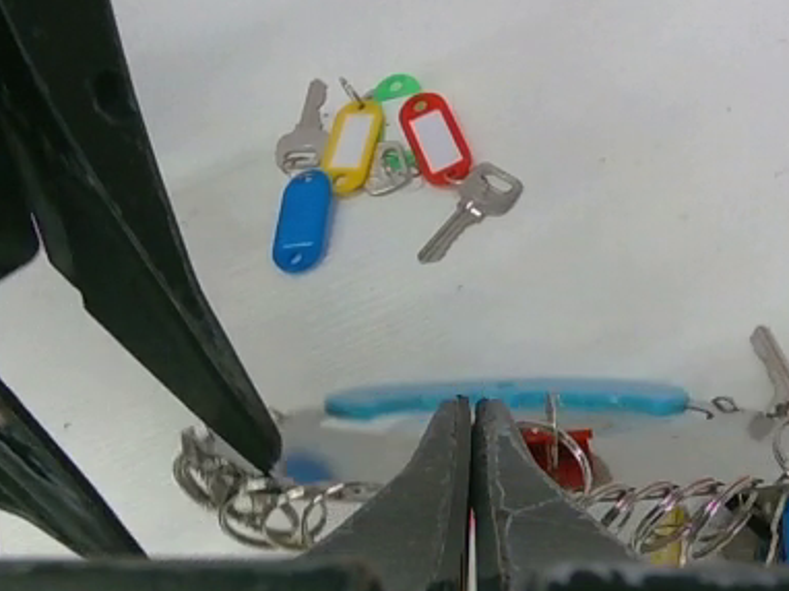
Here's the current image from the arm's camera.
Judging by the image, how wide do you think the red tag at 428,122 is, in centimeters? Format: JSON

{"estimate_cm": 2.2}

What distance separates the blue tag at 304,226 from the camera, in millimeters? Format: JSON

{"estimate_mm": 327}

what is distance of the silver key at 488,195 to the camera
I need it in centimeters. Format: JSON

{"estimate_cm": 32.8}

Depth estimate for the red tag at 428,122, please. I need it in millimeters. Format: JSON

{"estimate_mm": 344}

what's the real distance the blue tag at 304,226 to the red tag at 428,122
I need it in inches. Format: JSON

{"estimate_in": 2.7}

